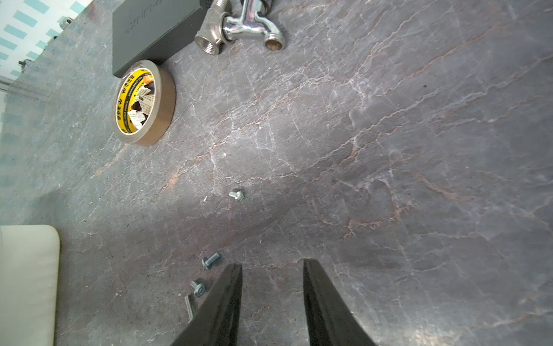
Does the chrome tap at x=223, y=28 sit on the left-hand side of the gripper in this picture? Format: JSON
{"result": true}
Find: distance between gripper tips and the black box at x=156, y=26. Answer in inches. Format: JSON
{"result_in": 11.5}
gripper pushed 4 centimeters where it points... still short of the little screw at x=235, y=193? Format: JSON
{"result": true}
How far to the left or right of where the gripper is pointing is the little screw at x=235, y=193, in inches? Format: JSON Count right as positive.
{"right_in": -1.4}
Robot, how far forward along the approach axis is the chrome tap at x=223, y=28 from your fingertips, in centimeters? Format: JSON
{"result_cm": 16.9}
